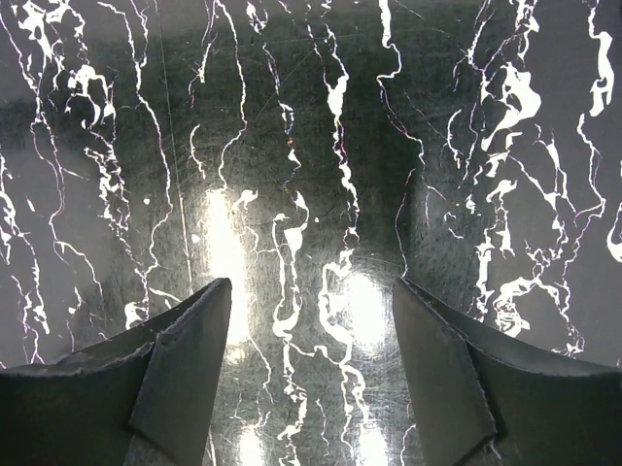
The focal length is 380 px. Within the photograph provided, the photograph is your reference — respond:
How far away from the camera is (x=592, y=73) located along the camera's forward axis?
0.251m

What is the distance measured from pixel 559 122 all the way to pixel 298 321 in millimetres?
241

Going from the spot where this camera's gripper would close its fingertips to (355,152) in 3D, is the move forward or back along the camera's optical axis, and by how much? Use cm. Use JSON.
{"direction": "forward", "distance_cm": 12.9}

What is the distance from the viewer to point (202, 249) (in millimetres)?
306

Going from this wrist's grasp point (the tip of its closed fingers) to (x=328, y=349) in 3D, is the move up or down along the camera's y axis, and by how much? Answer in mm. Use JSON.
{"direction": "down", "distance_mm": 74}

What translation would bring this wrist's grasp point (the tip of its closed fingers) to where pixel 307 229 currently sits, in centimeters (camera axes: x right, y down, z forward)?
(-0.4, -2.5, 14.5)

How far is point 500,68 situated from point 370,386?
0.857 ft

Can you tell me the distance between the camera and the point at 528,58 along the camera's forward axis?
253 mm

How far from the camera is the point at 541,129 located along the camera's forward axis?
0.860 ft

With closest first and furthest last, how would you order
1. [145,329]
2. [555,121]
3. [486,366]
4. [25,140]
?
1. [486,366]
2. [145,329]
3. [555,121]
4. [25,140]

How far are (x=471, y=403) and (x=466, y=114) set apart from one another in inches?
9.28

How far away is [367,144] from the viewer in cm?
27.6

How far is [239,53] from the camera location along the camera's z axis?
27.0 centimetres

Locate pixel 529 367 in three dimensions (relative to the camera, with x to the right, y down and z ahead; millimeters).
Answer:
(37, 22, 65)

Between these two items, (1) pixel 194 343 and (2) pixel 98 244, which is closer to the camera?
(1) pixel 194 343

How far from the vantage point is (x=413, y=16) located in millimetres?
254

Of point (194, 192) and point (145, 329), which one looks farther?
point (194, 192)

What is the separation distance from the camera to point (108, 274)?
0.319 metres

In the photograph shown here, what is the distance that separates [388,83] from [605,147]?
6.18 inches

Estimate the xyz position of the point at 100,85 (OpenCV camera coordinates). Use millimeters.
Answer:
(-162, -115, 285)

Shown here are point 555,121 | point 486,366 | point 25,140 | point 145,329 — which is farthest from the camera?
point 25,140

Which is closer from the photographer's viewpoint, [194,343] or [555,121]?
[194,343]

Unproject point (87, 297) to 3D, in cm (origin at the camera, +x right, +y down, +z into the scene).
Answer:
(-19.6, 5.2, 32.6)

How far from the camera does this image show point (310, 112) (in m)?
0.275

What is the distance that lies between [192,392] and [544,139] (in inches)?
10.82

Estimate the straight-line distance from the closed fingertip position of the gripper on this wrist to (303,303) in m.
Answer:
0.163

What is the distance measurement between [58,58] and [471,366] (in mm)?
345
